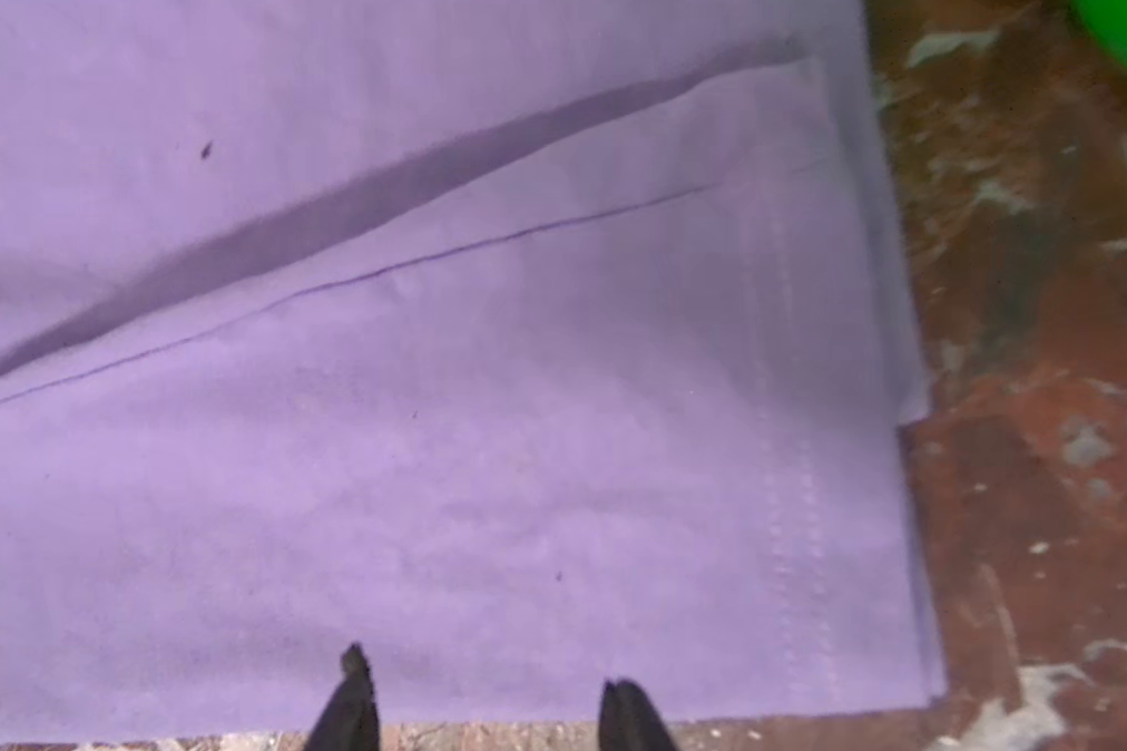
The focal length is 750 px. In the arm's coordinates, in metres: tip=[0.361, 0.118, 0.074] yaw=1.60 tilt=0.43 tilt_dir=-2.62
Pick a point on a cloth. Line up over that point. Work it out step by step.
Cloth: pixel (190, 244)
Where the gripper would land: (539, 506)
Offset right in the picture: about -0.079 m
Offset up in the picture: about 0.051 m
Picture right, in the arm's axes = (cos(yaw), sin(yaw)) = (cos(1.60), sin(1.60)) = (-0.029, 1.000)
Picture up, in the arm's axes = (-sin(yaw), cos(yaw)) = (-1.000, -0.029)
Move = offset right * picture right + offset up * picture up = -0.079 * (-0.029, 1.000) + 0.051 * (-1.000, -0.029) = (-0.049, -0.080) m
Target = tip + move = (0.361, 0.118) + (-0.049, -0.080) = (0.312, 0.038) m
Distance to move = sqrt((-0.049)^2 + (-0.080)^2) = 0.094 m
Already lined up (within 0.02 m)? 0.094 >= 0.02, so no
